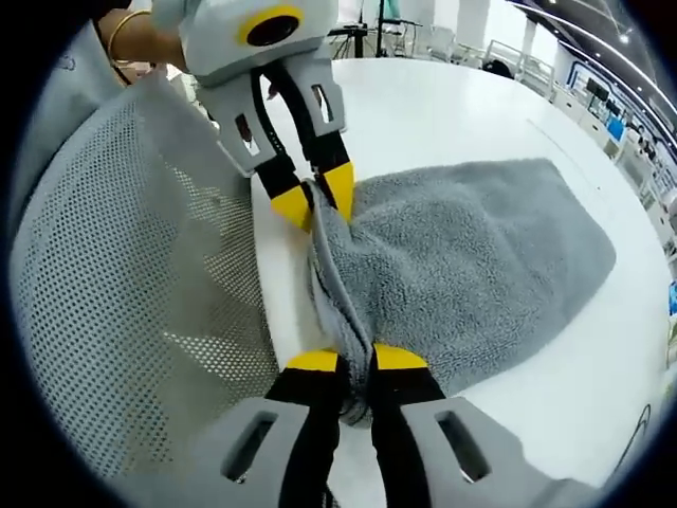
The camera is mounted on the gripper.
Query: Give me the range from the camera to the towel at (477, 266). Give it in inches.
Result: about 5.5 inches
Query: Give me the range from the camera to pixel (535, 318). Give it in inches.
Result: about 4.6 inches
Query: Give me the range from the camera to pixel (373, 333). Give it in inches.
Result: about 4.9 inches
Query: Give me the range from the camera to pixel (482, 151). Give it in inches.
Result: about 9.2 inches
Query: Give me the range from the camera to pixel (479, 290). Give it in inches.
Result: about 5.2 inches
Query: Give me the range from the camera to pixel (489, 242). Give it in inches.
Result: about 5.8 inches
